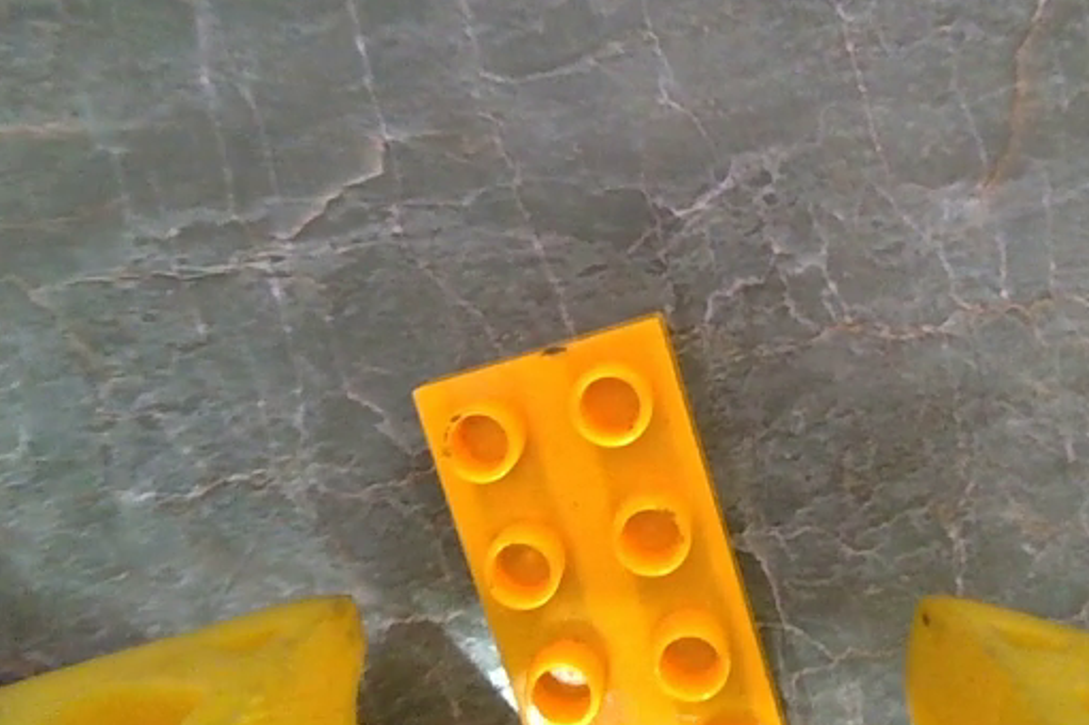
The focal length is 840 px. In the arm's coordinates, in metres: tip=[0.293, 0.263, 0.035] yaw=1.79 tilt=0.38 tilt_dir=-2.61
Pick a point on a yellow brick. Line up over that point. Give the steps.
Yellow brick: pixel (608, 574)
Going straight down, the gripper lands at: (643, 611)
Gap right in the image ≈ -0.004 m
Gap up in the image ≈ 0.004 m
Image right, in the arm's axes = (cos(yaw), sin(yaw)) = (cos(1.79), sin(1.79)) = (-0.217, 0.976)
Image up, in the arm's axes = (-sin(yaw), cos(yaw)) = (-0.976, -0.217)
Move = gap right × image right + gap up × image up = -0.004 × (-0.217, 0.976) + 0.004 × (-0.976, -0.217) = (-0.003, -0.005) m
Goal = tip + move = (0.293, 0.263) + (-0.003, -0.005) = (0.290, 0.258) m
Distance to move = √((-0.003)² + (-0.005)²) = 0.006 m
Already lined up (within 0.02 m)? 0.006 < 0.02, so yes
